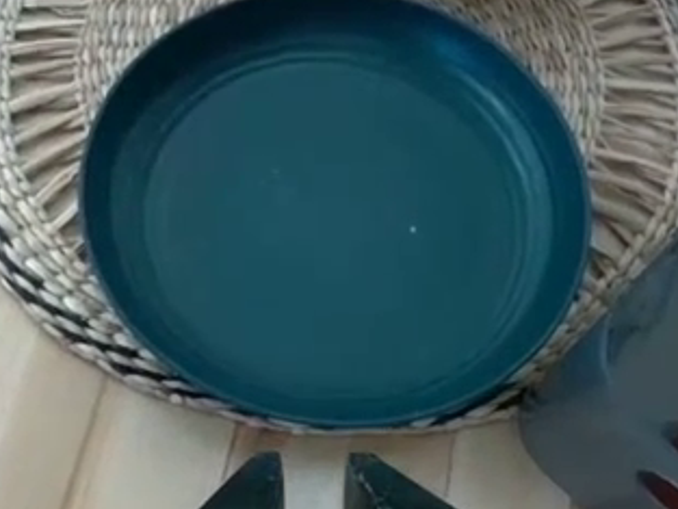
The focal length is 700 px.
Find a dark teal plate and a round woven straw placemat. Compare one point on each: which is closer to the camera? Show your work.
Dark teal plate: at (339, 211), depth ≈ 29.4 cm
Round woven straw placemat: at (607, 24), depth ≈ 34.7 cm
Depths: 29.4 < 34.7
Closer to the camera: dark teal plate
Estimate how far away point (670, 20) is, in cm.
34.6
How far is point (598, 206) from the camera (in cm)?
30.6
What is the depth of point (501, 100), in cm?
29.7
